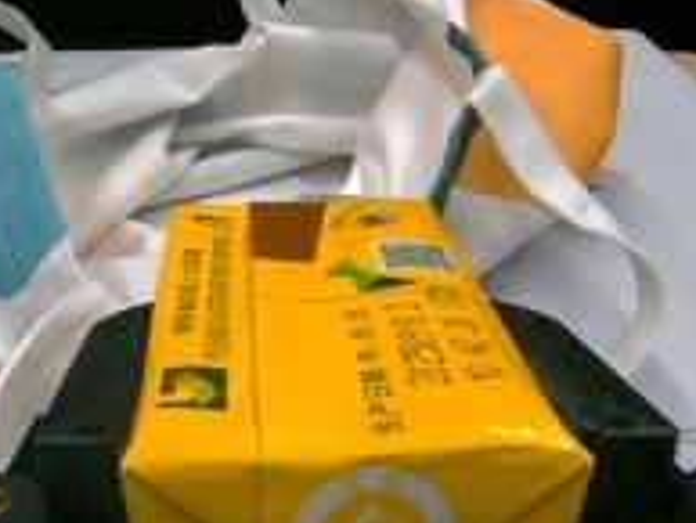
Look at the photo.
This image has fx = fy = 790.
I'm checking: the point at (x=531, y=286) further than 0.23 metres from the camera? yes
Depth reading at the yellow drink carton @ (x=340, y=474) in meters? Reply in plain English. 0.064 metres.
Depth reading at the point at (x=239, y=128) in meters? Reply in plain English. The point at (x=239, y=128) sits about 0.379 metres away.
